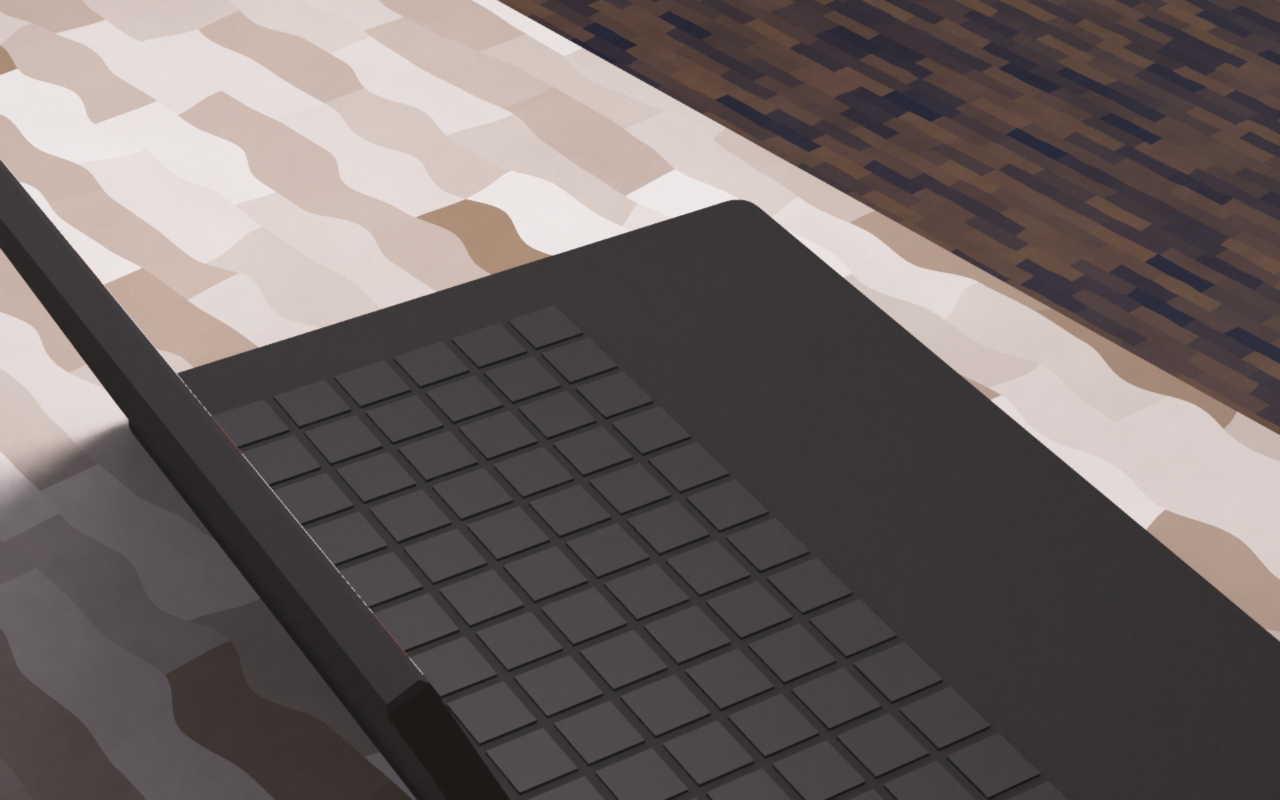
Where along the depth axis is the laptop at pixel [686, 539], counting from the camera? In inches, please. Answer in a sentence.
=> Looking through the camera, the laptop at pixel [686, 539] is about 27.5 inches away.
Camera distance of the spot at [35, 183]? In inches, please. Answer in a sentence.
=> The scene depth at the spot at [35, 183] is 33.4 inches.
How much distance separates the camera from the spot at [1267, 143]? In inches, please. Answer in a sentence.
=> Relative to the camera, the spot at [1267, 143] sits at a depth of 108.6 inches.
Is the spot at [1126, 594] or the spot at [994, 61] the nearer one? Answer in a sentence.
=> Measured from the camera, the closer of the spot at [1126, 594] and the spot at [994, 61] is the spot at [1126, 594].
